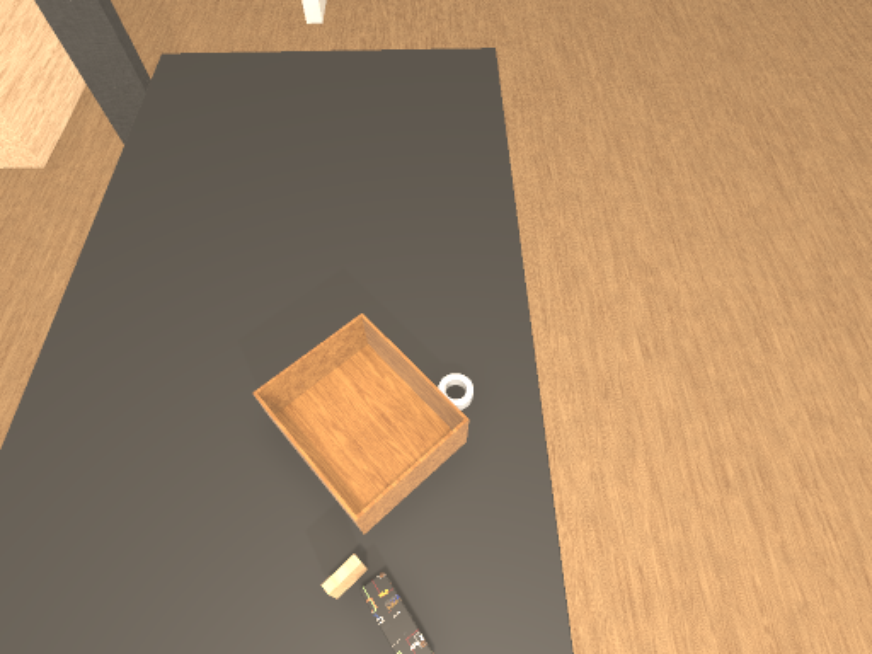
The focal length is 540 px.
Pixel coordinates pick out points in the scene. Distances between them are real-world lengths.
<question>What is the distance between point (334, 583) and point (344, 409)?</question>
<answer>244 mm</answer>
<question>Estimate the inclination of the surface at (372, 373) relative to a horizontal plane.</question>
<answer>0 deg</answer>
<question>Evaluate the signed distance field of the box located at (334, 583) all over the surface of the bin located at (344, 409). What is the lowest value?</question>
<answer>32 mm</answer>
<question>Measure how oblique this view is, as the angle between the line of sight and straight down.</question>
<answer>31 deg</answer>
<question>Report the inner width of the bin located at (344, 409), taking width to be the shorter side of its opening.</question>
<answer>176 mm</answer>
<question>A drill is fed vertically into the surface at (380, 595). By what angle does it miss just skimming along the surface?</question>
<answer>90 deg</answer>
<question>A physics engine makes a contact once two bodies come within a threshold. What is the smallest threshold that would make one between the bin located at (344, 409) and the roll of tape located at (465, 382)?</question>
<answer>13 mm</answer>
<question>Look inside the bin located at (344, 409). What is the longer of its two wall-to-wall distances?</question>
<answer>211 mm</answer>
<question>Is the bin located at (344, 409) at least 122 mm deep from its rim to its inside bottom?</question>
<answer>no</answer>
